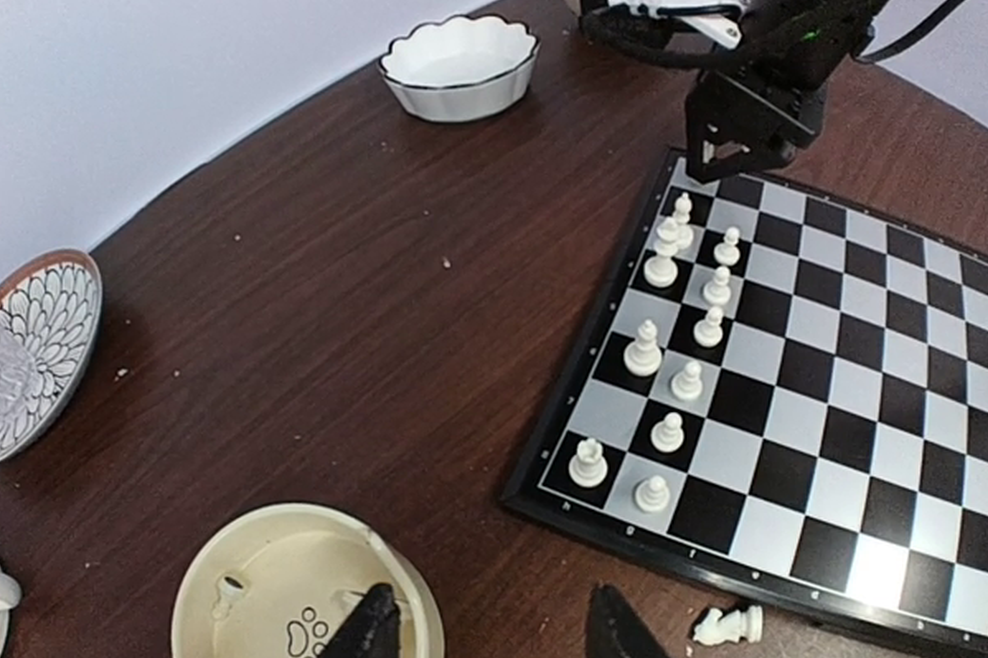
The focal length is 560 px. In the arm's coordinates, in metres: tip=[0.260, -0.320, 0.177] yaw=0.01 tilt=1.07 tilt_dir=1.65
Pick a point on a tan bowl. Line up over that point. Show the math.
Tan bowl: pixel (266, 594)
Going straight down, the gripper lands at: (533, 651)
Gap right in the picture: about -0.132 m
Gap up in the picture: about 0.020 m
Picture right, in the arm's axes = (cos(yaw), sin(yaw)) = (cos(0.01), sin(0.01)) = (1.000, 0.010)
Picture up, in the arm's axes = (-sin(yaw), cos(yaw)) = (-0.010, 1.000)
Move = gap right * picture right + gap up * picture up = -0.132 * (1.000, 0.010) + 0.020 * (-0.010, 1.000) = (-0.132, 0.019) m
Goal = tip + move = (0.260, -0.320) + (-0.132, 0.019) = (0.128, -0.301) m
Distance to move = sqrt((-0.132)^2 + 0.019^2) = 0.133 m
Lined up before the move (within 0.02 m)? 0.133 >= 0.02, so no
